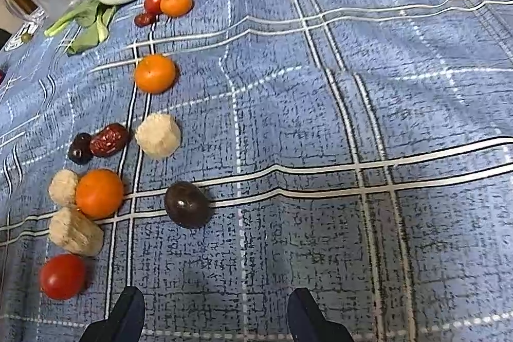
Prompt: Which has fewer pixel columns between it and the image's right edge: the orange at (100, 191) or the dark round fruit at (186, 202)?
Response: the dark round fruit

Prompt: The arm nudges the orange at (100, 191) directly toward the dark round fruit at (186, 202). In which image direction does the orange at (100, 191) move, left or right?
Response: right

